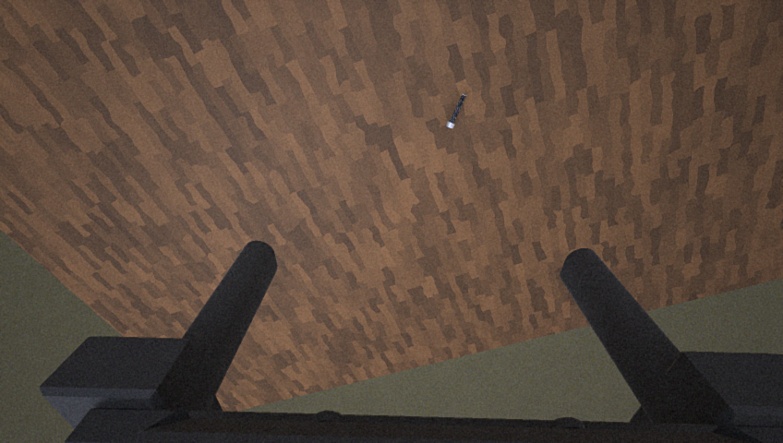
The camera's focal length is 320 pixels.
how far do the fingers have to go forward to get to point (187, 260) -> 22.1 cm.
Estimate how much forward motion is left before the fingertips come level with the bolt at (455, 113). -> 22.4 cm.
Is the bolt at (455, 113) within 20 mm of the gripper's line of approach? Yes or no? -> No.
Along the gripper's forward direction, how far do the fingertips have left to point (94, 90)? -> 22.7 cm.
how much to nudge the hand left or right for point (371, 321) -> Left by 4.0 cm.
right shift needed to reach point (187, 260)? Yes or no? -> No.
